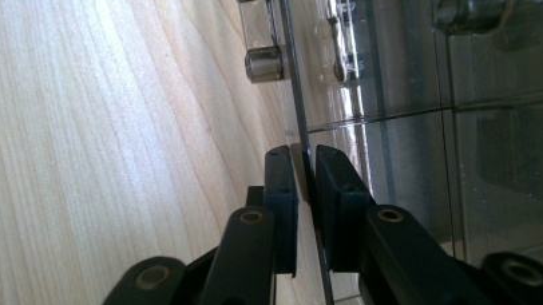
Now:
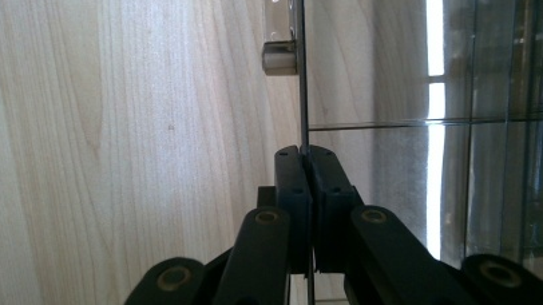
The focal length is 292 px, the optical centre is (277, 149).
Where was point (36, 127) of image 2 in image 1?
out of view
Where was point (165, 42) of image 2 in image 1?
[34, 76]
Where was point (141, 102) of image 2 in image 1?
[16, 140]
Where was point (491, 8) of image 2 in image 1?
[357, 17]
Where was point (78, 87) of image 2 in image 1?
out of view
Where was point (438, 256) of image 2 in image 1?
hidden
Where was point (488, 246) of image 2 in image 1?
hidden
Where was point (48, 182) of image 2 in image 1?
out of view
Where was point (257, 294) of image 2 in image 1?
on the gripper
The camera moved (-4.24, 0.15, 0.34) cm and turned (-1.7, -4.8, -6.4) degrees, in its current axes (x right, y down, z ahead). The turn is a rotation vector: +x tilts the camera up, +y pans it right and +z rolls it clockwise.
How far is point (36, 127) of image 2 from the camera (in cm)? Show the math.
In image 1: out of view, so can't triangulate
Depth: about 13.8 cm
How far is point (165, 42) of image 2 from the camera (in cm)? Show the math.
In image 1: (34, 76)
Lens distortion: small
With the camera's turn undone = (34, 76) rotated by (1.7, 4.8, 6.4) degrees = (80, 48)
Parallax in x = 80 - 165 = -85 px
Pixels from centre = 80 - 277 = -197 px
Depth = (focal length * move right - pixels from centre * move ahead) / parallax = (292 * (-4.24) - (-197) * 0.34) / (-85) = (-1238.08 - (-66.98)) / (-85) = -1171.1 / (-85) = 13.8 cm
